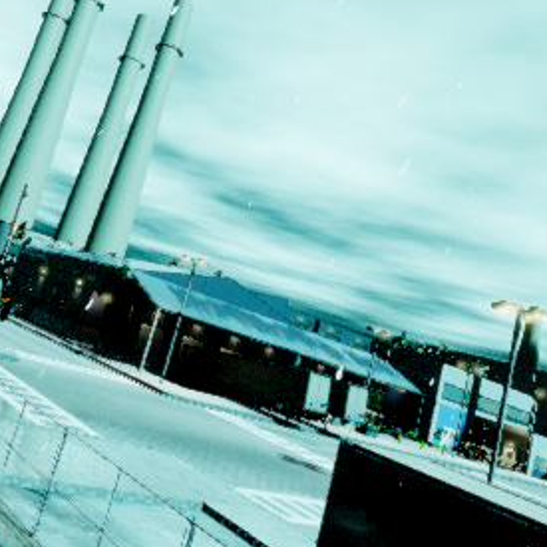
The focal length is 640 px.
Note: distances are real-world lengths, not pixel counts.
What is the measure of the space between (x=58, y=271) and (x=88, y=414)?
136 feet

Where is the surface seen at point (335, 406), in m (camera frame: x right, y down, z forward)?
(4.16, 10.23, 55.15)

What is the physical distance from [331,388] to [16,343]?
25.5 metres

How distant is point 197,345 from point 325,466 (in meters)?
27.6

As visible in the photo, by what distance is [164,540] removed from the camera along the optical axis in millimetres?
16763

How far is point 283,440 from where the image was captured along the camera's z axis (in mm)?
43097

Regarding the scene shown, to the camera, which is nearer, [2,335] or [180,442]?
[180,442]

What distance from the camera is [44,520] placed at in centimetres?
1395

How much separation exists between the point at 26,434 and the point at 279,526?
7999 millimetres

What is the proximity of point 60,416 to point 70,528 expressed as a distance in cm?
1206

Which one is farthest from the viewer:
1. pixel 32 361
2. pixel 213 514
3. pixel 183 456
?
pixel 32 361

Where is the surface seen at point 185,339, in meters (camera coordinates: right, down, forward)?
(-8.91, 6.16, 62.55)

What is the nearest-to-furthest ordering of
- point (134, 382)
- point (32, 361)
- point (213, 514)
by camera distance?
point (213, 514), point (32, 361), point (134, 382)

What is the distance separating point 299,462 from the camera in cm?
3624

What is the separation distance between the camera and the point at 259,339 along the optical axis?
6065cm

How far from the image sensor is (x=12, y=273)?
243 feet

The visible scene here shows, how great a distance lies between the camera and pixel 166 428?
31.8 meters

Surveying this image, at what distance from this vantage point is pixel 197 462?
2661 centimetres

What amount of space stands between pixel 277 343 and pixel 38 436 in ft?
143

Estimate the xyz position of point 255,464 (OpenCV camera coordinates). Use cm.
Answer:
(-120, 842, 3089)

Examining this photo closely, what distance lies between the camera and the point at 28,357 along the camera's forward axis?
1582 inches

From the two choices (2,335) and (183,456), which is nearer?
(183,456)
